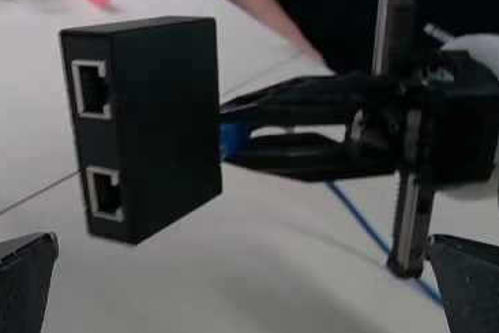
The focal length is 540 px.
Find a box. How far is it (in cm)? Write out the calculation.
Location: (146, 123)
Edges: (136, 21), (162, 228)
Size in pixels = sqrt((162 - 136)^2 + (228 - 21)^2) = 209 px
Real size ≈ 5.6 cm
Distance from the camera = focal length * real size / size in pixels = 540 * 5.6 / 209 = 14.5 cm
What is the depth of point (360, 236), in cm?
37.9
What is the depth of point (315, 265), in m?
0.326
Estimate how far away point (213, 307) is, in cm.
25.8
